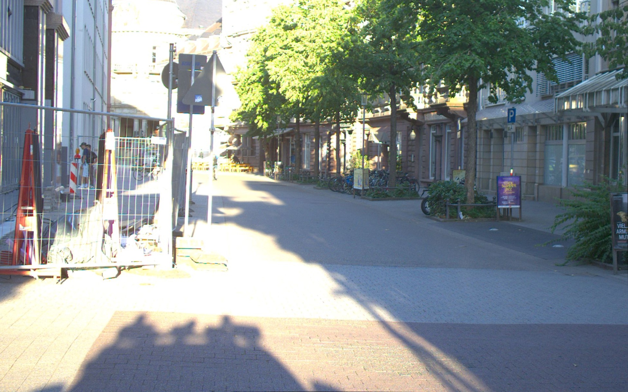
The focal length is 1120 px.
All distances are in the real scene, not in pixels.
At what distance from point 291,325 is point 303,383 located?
2.73 meters

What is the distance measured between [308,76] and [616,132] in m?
26.7

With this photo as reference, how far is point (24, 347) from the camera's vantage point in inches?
348

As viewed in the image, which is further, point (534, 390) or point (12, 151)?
point (12, 151)

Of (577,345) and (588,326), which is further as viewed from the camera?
(588,326)

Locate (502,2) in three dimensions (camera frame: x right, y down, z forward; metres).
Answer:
(5.19, -5.14, 30.48)

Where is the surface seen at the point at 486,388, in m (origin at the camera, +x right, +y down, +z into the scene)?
(1.24, 1.39, 7.95)

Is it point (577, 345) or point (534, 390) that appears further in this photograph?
point (577, 345)

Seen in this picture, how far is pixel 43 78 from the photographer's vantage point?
27519 millimetres

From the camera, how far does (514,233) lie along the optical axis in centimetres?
2681

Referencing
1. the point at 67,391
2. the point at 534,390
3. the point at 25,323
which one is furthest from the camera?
the point at 25,323

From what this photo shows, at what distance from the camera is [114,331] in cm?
974

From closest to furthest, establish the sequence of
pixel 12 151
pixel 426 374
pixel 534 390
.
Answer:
pixel 534 390
pixel 426 374
pixel 12 151

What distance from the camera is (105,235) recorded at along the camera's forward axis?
1379 centimetres

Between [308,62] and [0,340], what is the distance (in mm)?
51206

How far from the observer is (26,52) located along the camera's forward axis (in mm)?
25746

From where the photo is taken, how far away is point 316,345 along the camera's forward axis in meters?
9.53

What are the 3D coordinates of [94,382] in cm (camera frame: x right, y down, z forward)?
(-149, 131, 771)

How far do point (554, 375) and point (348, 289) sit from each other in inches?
230

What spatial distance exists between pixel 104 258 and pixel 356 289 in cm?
315

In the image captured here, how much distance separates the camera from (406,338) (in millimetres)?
10239

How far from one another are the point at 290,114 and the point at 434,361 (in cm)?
6872

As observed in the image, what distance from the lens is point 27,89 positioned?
2742cm
